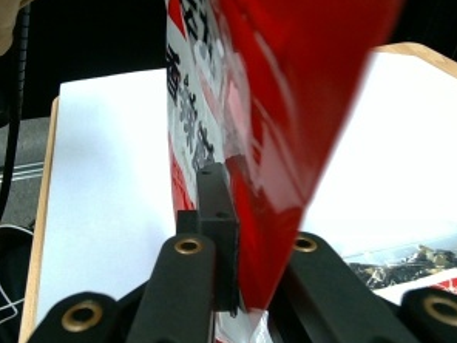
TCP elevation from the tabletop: 139 mm
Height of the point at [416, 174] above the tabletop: 0 mm
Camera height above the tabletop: 220 mm
